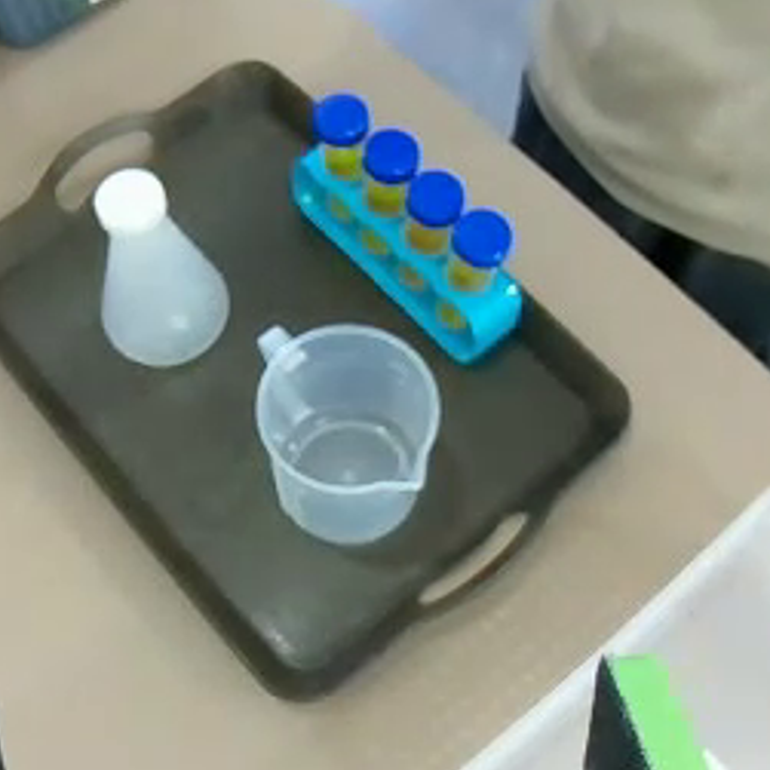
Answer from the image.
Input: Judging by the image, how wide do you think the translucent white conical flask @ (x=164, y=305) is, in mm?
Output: 62 mm
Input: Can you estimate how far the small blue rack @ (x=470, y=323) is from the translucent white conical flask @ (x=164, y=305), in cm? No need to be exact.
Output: 19 cm
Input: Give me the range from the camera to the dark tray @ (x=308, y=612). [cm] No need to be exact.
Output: 65 cm
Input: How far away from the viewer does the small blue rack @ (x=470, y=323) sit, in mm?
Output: 666 mm
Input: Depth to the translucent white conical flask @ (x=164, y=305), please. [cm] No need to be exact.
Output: 67 cm
